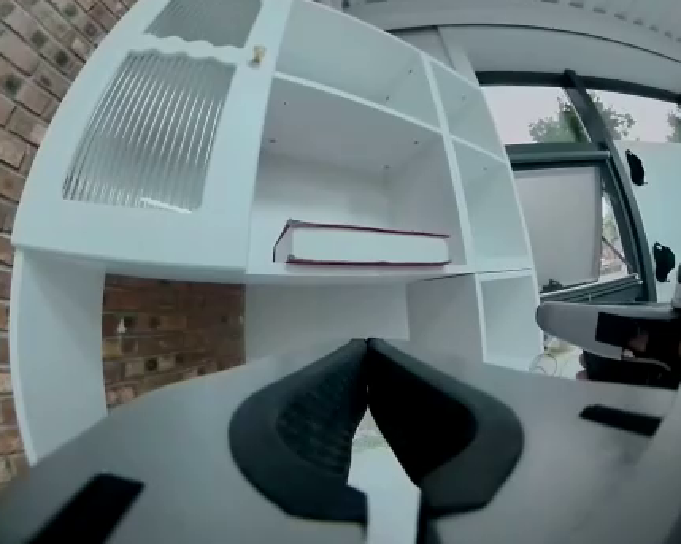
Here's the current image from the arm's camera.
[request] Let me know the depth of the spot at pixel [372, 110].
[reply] Depth: 40.4 centimetres.
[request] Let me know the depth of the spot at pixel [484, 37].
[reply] Depth: 90.3 centimetres.
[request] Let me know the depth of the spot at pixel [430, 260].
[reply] Depth: 38.1 centimetres.
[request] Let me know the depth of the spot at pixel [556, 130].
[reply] Depth: 109.2 centimetres.
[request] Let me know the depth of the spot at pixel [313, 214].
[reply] Depth: 59.1 centimetres.
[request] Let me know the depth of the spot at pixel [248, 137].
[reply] Depth: 27.9 centimetres.
